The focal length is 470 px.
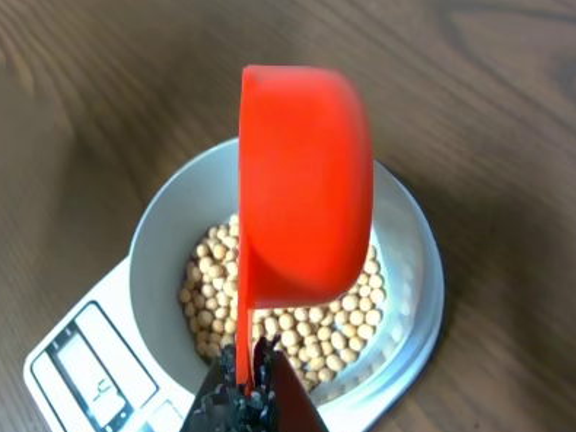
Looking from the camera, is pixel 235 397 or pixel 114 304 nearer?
pixel 235 397

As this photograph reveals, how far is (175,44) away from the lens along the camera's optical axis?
1.217 ft

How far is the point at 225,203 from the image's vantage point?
0.760 feet

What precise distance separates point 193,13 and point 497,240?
28.6 centimetres

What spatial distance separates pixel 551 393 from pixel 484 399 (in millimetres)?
29

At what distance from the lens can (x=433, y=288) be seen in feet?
0.718

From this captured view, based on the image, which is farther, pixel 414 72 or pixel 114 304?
pixel 414 72

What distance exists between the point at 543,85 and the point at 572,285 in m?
0.126

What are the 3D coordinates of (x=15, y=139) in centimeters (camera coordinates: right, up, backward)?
(-21.7, 6.1, -35.4)

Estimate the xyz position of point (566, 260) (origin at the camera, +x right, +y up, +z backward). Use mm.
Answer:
(140, -23, -254)

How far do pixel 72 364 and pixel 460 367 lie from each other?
0.202 metres

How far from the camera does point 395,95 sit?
0.316 metres

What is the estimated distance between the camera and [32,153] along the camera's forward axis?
0.344 m

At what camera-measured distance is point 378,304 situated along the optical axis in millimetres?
211

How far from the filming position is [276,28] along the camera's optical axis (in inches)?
14.18

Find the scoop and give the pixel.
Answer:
(306, 183)

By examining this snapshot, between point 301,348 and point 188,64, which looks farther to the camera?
point 188,64

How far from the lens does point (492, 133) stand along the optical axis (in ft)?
0.960
